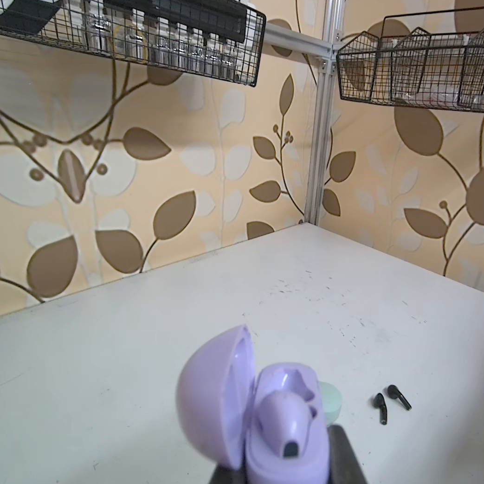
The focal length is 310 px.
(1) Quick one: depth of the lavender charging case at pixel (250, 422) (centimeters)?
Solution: The lavender charging case at pixel (250, 422) sits about 7.8 cm away.
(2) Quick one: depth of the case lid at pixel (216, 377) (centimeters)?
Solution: The case lid at pixel (216, 377) sits about 7.7 cm away.
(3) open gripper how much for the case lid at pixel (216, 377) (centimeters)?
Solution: Roughly 1.9 cm.
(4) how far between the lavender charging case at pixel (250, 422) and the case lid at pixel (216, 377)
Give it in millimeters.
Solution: It comes to 14 mm.
